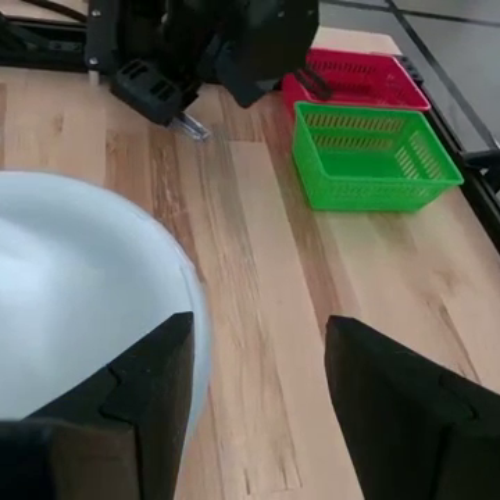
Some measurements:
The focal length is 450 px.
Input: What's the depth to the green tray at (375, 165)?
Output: It's roughly 52.3 cm from the lens.
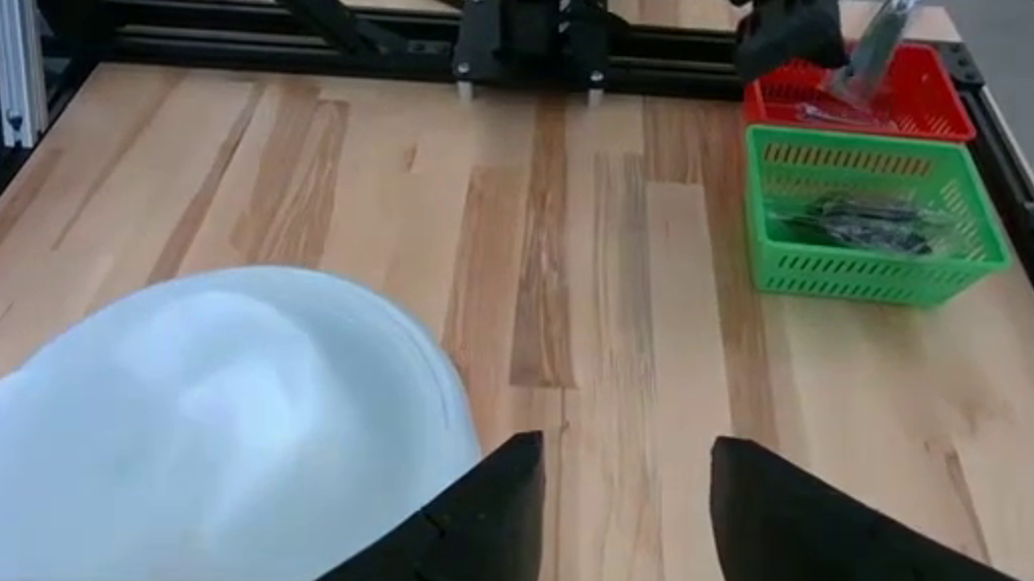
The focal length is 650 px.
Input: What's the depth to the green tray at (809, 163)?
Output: It's roughly 46.4 cm from the lens.
